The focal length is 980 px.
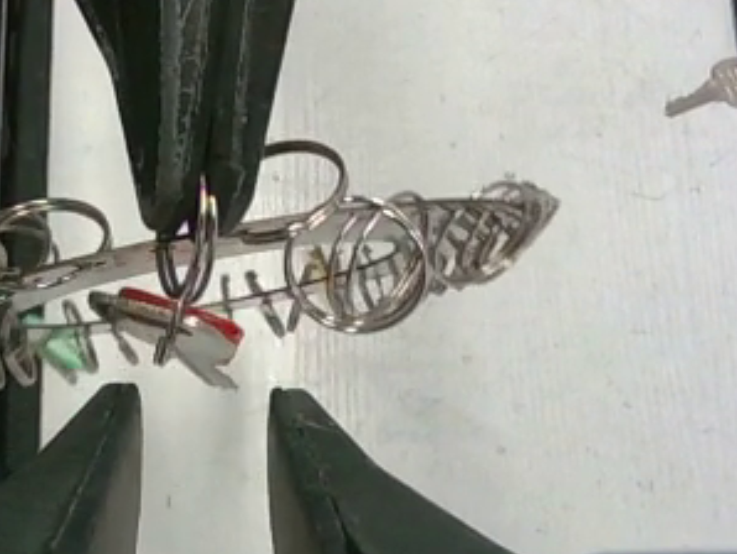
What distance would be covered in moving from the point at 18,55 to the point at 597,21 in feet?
0.952

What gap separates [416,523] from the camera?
9.2 cm

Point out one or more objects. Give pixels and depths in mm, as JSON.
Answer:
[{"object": "smooth white table", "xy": [621, 340], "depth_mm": 477}]

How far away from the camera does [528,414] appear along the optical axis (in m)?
0.458

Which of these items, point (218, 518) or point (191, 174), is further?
point (218, 518)

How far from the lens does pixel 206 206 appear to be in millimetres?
132

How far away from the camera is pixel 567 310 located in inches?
18.68

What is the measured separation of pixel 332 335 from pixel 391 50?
0.482ft

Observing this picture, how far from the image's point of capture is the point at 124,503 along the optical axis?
0.121 meters

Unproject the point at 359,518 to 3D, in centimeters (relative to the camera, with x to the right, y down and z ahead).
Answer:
(-0.1, 2.3, 9.2)

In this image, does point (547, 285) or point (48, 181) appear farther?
point (547, 285)

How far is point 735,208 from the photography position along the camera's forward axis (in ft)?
1.660

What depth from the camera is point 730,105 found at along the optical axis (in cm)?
52.0

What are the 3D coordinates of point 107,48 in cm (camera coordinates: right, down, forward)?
(-3.9, -3.5, 14.3)

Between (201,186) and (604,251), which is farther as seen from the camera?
(604,251)

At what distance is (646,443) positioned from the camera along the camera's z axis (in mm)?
467

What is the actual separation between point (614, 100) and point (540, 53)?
1.71 inches

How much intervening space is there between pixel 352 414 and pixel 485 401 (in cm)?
6.2
